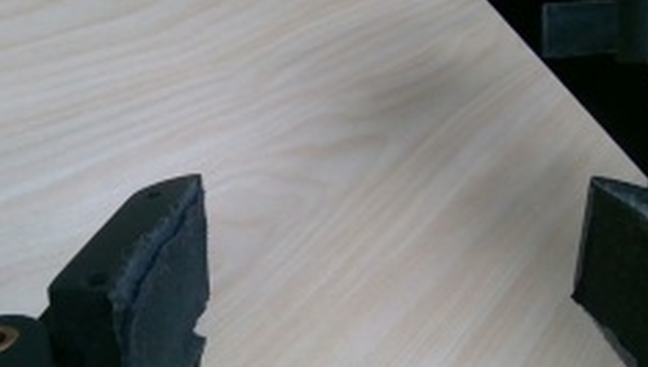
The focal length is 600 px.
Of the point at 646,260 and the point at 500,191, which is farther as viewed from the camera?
the point at 500,191

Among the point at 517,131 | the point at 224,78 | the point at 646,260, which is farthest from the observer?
the point at 517,131

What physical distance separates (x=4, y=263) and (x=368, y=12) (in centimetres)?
26.4

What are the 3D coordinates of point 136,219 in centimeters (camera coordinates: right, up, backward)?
(-2.3, -0.4, -7.6)

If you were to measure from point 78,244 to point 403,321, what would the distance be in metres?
0.139

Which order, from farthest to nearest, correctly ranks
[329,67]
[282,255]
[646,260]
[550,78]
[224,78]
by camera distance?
[550,78] → [329,67] → [224,78] → [282,255] → [646,260]

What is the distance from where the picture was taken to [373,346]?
0.825ft

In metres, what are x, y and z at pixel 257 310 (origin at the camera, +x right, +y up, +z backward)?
(-0.026, -0.049, -0.234)

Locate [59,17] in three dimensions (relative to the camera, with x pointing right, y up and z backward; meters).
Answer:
(-0.115, 0.072, -0.262)

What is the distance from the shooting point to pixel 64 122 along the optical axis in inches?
9.32

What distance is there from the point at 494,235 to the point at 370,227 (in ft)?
0.273

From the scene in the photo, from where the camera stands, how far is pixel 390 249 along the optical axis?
285 mm

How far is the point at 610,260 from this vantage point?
3.18 inches

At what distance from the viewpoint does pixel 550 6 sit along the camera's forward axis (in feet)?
0.865

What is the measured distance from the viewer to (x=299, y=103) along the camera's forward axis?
12.09 inches

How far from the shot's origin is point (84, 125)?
0.786ft

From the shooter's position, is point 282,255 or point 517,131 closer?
point 282,255

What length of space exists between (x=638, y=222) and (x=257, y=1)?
29.1 centimetres

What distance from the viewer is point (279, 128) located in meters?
0.291

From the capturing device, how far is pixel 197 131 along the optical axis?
0.872ft

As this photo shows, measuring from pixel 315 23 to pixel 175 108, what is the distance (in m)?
0.119

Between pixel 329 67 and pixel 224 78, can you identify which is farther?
pixel 329 67
